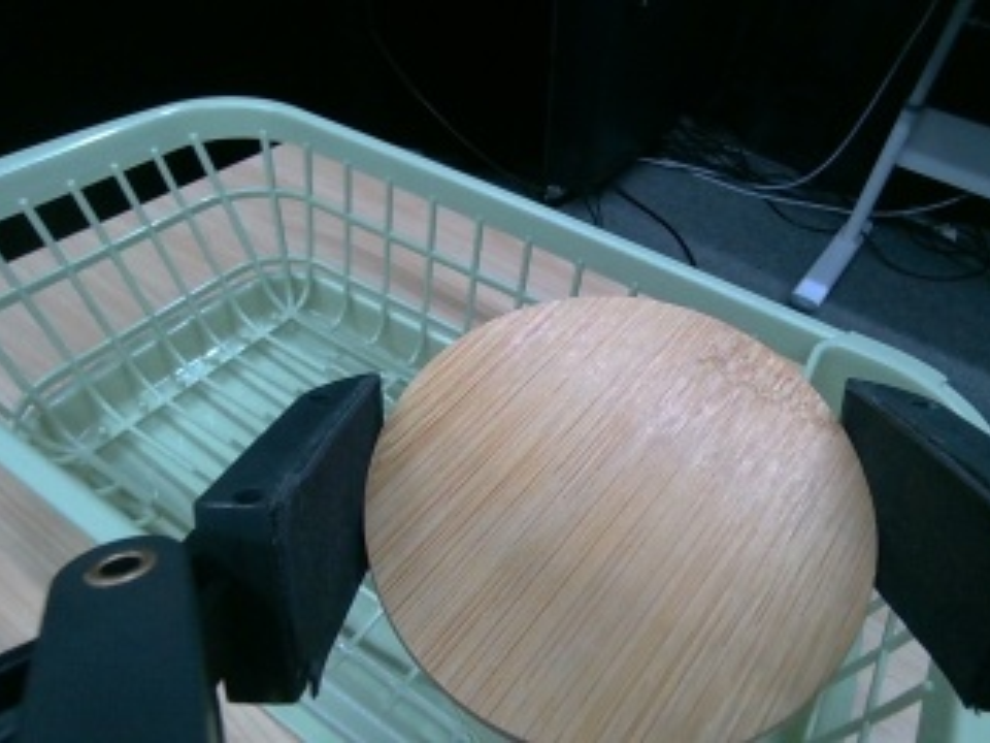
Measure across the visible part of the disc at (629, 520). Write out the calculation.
Physical size ~ 6.1 cm
Edge pixels: (366, 520), (873, 520)
Size in pixels = 873 - 366 = 507 px
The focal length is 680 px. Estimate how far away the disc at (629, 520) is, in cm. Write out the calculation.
Depth = focal length * physical size / size in pixels = 680 * 6.1 / 507 = 8.2 cm
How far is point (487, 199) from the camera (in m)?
0.339
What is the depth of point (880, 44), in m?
1.682
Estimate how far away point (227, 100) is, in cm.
38.4
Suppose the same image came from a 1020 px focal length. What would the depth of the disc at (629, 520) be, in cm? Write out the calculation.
Depth = focal length * physical size / size in pixels = 1020 * 6.1 / 507 = 12.3 cm
